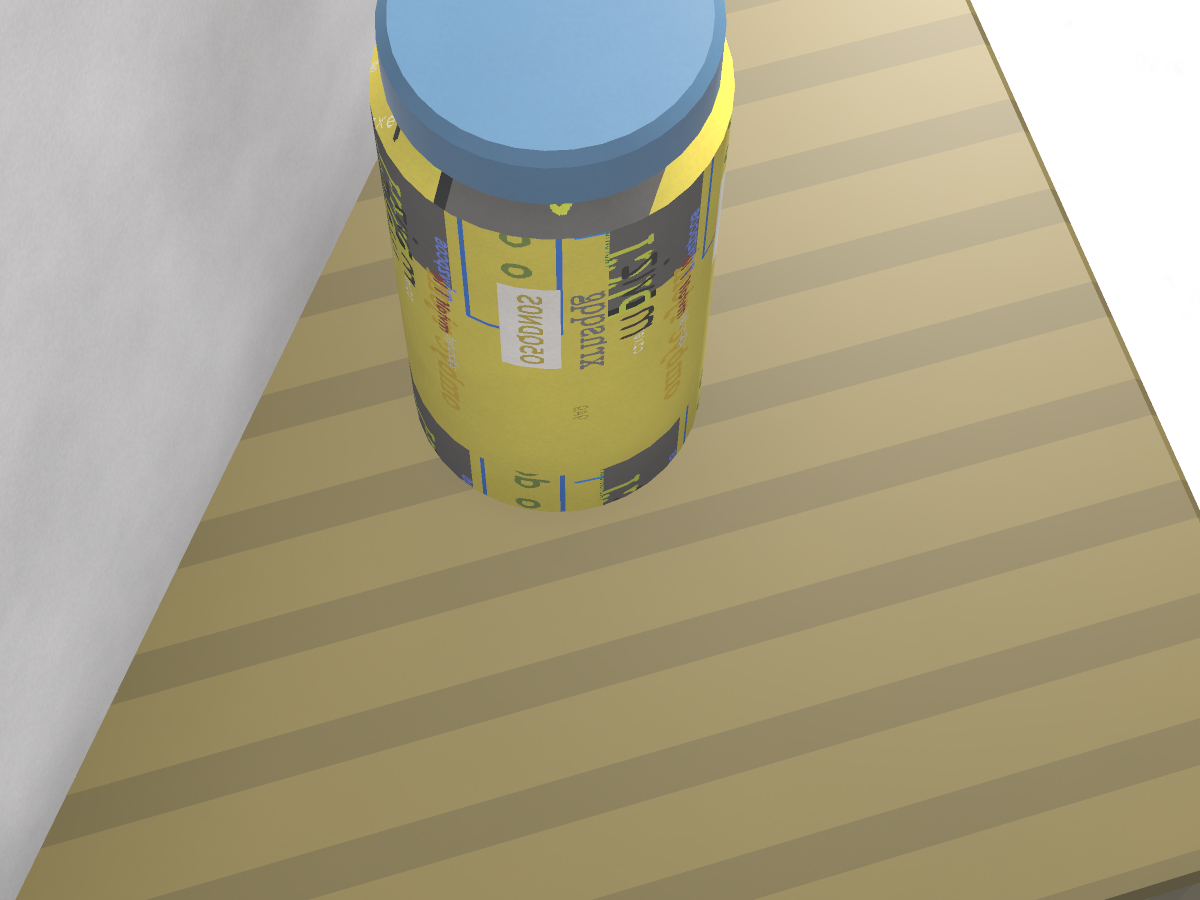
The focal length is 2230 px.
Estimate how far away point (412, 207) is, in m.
0.379
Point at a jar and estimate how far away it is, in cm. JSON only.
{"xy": [553, 231], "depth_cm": 36.7}
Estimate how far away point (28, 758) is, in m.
0.422
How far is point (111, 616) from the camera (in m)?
0.441
